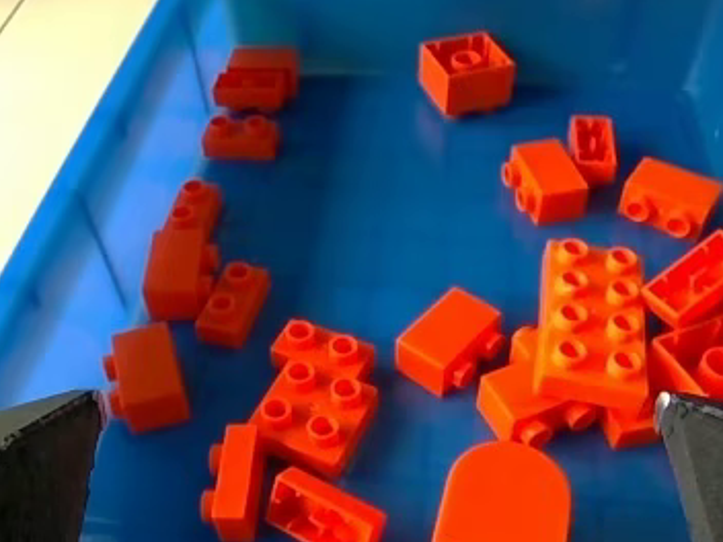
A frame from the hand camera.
Question: Quick one: depth of point [510, 358]? In cm, please.
Answer: 25.7cm

Question: distance from camera to point [298, 368]? In cm, please.
Answer: 24.5cm

Question: Report the depth value at point [323, 290]. In cm, please.
Answer: 28.1cm

